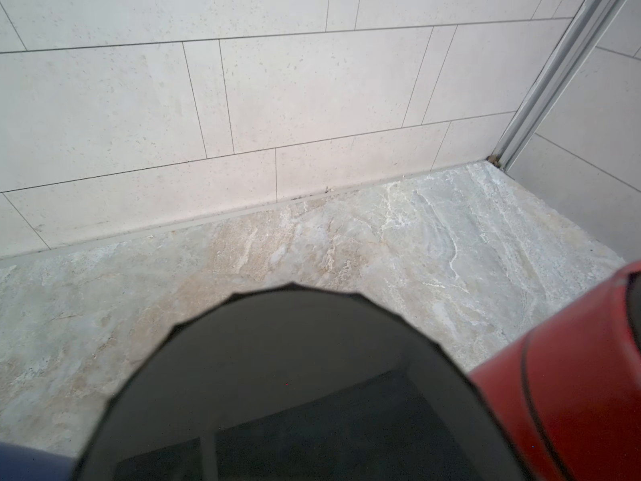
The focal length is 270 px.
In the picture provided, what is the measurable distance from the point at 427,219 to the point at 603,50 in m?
0.317

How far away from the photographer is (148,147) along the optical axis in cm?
30.7

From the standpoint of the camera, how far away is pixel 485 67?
42.7 centimetres

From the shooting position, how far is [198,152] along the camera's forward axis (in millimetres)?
336

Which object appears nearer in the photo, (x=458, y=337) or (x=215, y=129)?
(x=458, y=337)

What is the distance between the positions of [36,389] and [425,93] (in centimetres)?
55.7

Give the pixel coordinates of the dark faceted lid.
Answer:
[291,374]

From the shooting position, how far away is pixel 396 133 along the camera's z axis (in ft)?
1.452

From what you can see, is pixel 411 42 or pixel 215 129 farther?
pixel 411 42

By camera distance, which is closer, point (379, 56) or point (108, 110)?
point (108, 110)

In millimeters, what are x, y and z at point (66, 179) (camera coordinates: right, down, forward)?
(-301, -68, 289)

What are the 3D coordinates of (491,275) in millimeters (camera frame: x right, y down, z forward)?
(209, 42, 358)

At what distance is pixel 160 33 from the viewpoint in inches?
9.83

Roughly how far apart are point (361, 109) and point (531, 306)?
31.0cm

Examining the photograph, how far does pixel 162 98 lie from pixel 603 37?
0.583 metres

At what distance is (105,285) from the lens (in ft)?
0.936

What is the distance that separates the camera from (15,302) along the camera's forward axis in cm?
25.9

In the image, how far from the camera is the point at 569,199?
1.602 ft
